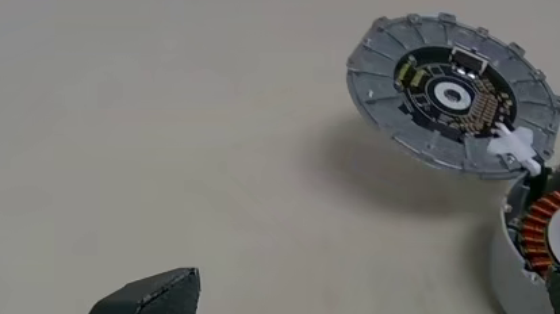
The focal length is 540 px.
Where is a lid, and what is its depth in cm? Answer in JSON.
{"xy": [456, 95], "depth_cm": 21.1}
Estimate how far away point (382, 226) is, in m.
0.211
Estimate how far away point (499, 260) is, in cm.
16.8
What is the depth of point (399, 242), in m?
0.204
